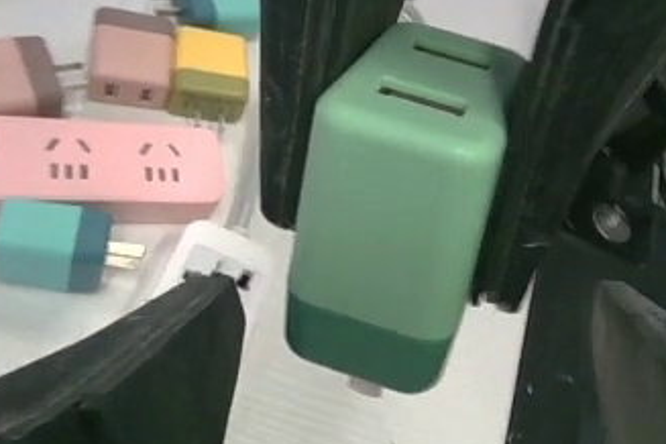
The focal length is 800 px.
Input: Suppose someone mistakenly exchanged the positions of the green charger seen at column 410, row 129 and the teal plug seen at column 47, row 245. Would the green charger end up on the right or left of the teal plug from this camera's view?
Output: left
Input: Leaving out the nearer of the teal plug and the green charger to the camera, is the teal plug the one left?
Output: yes
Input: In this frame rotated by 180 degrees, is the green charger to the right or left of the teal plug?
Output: left
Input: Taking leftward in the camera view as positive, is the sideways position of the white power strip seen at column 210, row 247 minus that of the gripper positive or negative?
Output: positive
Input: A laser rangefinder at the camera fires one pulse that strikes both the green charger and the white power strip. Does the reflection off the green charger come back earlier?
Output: yes
